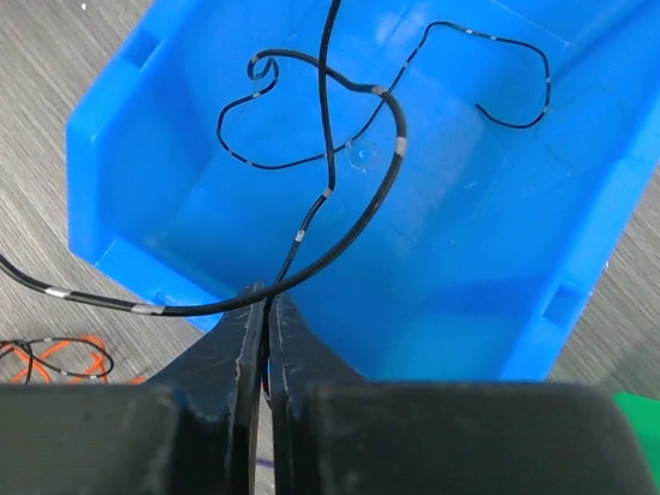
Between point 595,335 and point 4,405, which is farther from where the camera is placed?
point 595,335

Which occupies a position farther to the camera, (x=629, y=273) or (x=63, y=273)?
(x=629, y=273)

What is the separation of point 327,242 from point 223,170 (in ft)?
0.206

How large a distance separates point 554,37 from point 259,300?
0.236 metres

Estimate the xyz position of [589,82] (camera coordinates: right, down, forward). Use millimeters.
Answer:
(105, -68, 223)

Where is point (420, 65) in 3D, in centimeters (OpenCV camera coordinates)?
(4.6, -9.4, 27.3)

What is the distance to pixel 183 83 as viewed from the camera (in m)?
0.173

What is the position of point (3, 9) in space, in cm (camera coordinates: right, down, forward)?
(-17.3, -12.6, 25.4)

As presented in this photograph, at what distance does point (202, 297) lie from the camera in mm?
196

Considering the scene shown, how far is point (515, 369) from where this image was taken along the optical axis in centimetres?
14.7

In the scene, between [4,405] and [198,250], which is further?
[198,250]

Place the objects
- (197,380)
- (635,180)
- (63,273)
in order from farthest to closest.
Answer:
(63,273) → (635,180) → (197,380)

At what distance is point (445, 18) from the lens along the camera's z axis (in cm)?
27.7

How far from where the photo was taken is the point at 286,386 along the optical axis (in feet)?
0.259

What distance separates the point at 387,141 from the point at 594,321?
0.135 m

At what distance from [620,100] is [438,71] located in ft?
0.350

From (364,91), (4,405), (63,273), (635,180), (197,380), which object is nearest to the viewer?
(4,405)

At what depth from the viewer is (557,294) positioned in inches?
5.95

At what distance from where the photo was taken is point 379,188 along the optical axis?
0.245 meters

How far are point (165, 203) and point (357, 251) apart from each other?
9.4 cm

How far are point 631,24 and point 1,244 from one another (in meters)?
0.295

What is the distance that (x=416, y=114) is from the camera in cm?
26.9

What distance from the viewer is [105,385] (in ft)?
0.111
